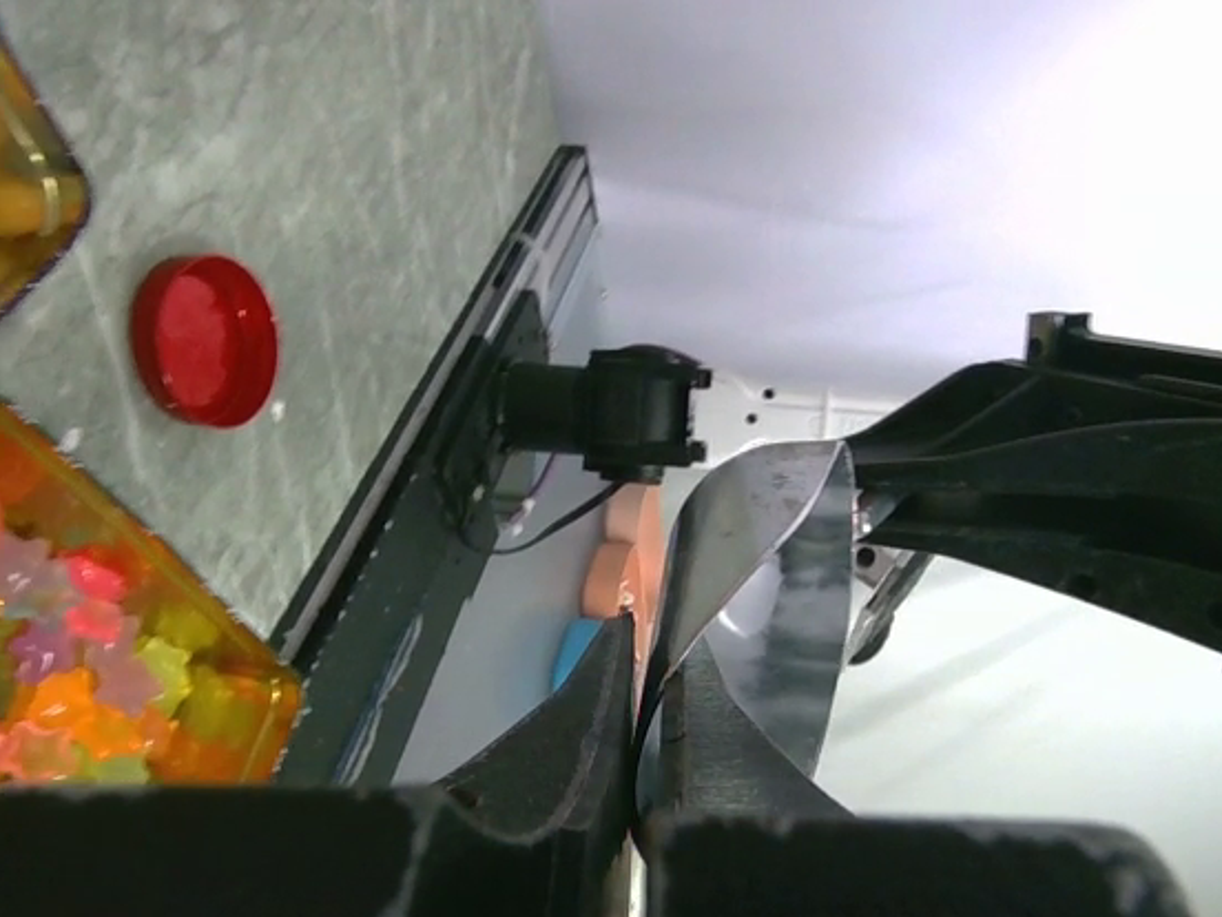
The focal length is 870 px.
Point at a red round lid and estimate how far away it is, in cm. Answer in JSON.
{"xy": [200, 320], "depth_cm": 32.3}
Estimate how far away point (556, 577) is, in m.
0.80
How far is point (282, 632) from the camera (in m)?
0.40
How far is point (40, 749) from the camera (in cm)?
26.2
